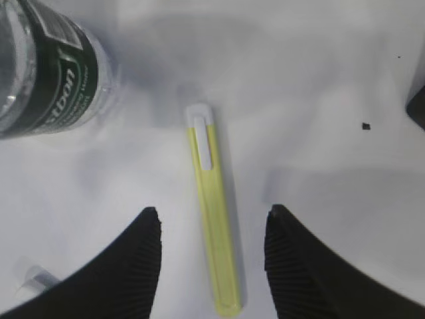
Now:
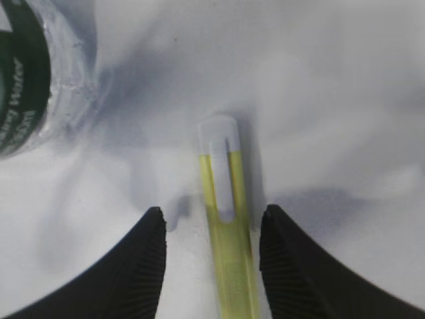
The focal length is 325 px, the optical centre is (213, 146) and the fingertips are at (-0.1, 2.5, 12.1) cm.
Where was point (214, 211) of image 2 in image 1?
[198, 166]
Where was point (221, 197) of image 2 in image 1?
[202, 153]
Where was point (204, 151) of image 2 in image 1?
[190, 125]
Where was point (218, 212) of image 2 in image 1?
[201, 165]
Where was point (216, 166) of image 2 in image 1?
[198, 134]
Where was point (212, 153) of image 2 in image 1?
[196, 126]
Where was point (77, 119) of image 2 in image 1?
[105, 109]
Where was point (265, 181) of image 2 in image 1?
[232, 150]
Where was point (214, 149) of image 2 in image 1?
[197, 122]
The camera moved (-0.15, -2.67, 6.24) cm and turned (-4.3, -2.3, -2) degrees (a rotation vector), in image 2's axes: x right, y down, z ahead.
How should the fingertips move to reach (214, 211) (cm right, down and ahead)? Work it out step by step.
In image 1: (198, 166)
Lens distortion: small
With the camera's turn undone = (198, 166) rotated by (4.3, 2.3, 2) degrees = (211, 141)
Disparity in y = 141 - 211 = -70 px
Pixels from centre = 141 - 146 = -5 px
Depth = (focal length * move down - pixels from centre * move ahead) / disparity = (325 * (-2.67) - (-5) * 6.24) / (-70) = (-867.75 - (-31.2)) / (-70) = -836.55 / (-70) = 12.0 cm
Right of the camera = (x - centre x) * depth / focal length = (214 - 213) * 12.0 / 325 = 0.0 cm
Down from the camera = (y - centre y) * depth / focal length = (211 - 146) * 12.0 / 325 = 2.4 cm
From the fingertips = (right, down, depth) - fingertips = (0.0, 2.4, 12.0) - (-0.1, 2.5, 12.1) = (0.1, -0.1, -0.1) cm
Is that point where the fingertips would close? yes
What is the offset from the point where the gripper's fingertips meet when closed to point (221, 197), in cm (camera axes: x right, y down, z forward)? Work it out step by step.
In image 1: (202, 153)
Lens distortion: small
With the camera's turn undone = (202, 153) rotated by (4.3, 2.3, 2) degrees = (215, 128)
Disparity in y = 128 - 197 = -69 px
Pixels from centre = 128 - 146 = -18 px
Depth = (focal length * move down - pixels from centre * move ahead) / disparity = (325 * (-2.67) - (-18) * 6.24) / (-69) = (-867.75 - (-112.32)) / (-69) = -755.43 / (-69) = 10.9 cm
Right of the camera = (x - centre x) * depth / focal length = (221 - 213) * 10.9 / 325 = 0.3 cm
Down from the camera = (y - centre y) * depth / focal length = (197 - 146) * 10.9 / 325 = 1.7 cm
From the fingertips = (right, down, depth) - fingertips = (0.3, 1.7, 10.9) - (-0.1, 2.5, 12.1) = (0.4, -0.8, -1.2) cm
Is that point where the fingertips would close? maybe
